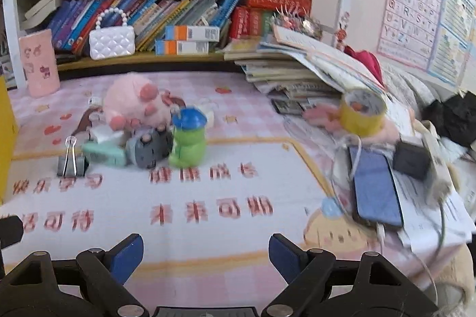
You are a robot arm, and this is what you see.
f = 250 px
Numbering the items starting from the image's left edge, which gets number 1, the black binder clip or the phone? the black binder clip
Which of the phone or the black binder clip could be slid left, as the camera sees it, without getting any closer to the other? the black binder clip
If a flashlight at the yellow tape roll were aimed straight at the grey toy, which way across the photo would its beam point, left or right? left
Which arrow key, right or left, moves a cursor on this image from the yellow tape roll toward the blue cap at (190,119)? left
